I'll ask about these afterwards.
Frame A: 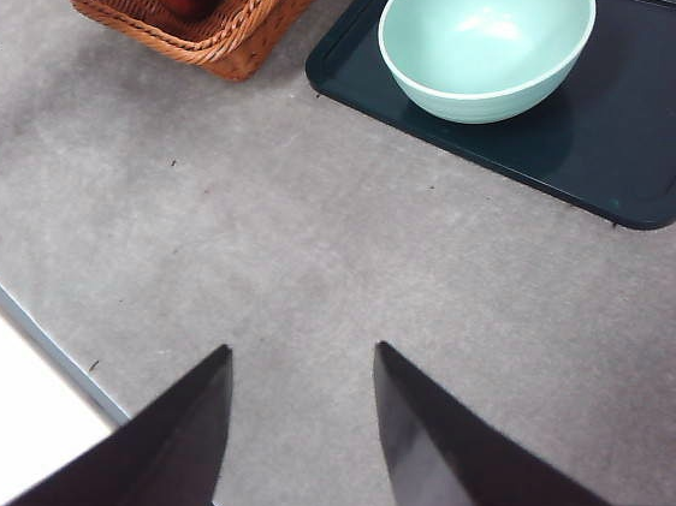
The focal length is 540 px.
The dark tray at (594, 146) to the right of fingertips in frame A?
Yes
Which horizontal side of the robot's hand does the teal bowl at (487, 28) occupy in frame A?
Right
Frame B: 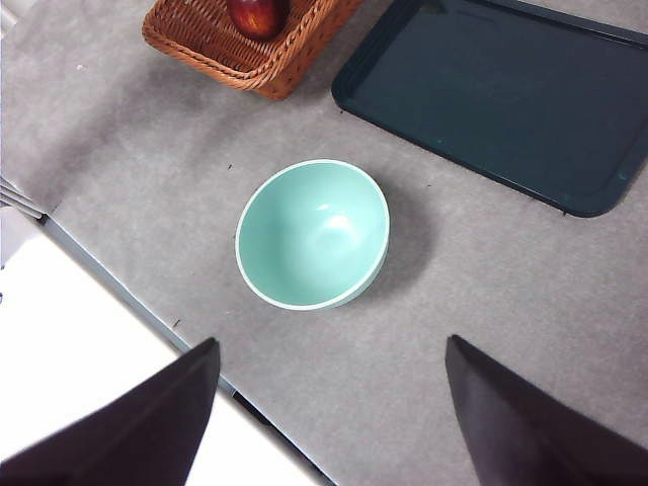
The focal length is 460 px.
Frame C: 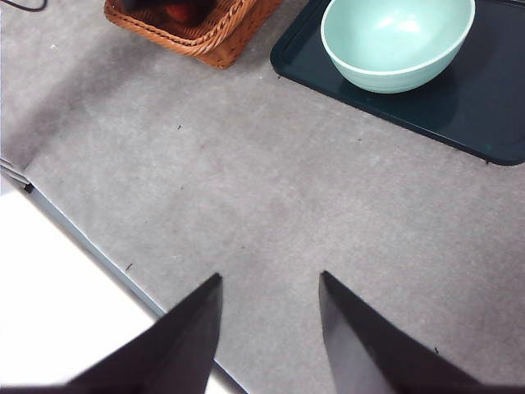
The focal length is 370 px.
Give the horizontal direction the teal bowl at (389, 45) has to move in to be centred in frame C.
Left
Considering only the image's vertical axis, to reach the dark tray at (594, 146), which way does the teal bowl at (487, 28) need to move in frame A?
Down
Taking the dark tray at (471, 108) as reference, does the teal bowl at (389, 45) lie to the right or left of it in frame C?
Left
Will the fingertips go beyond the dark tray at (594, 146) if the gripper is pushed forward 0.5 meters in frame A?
Yes
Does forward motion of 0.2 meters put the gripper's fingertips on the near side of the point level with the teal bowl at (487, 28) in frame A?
Yes
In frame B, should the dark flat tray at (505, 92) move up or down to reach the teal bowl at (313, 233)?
Down
